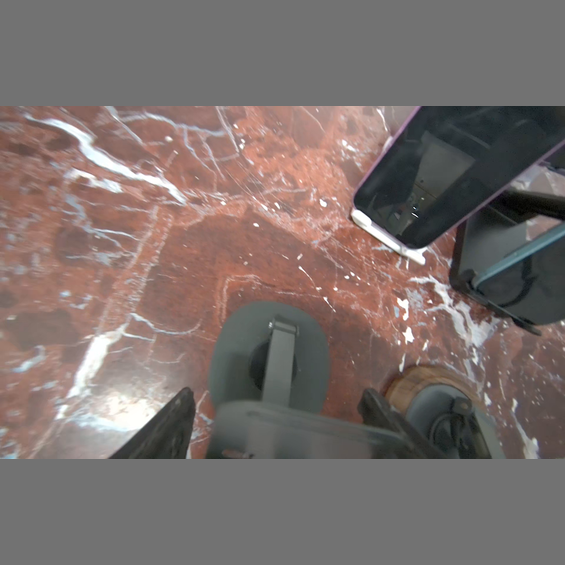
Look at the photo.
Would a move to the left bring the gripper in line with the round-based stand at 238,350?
Yes
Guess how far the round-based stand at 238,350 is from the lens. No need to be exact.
13 cm
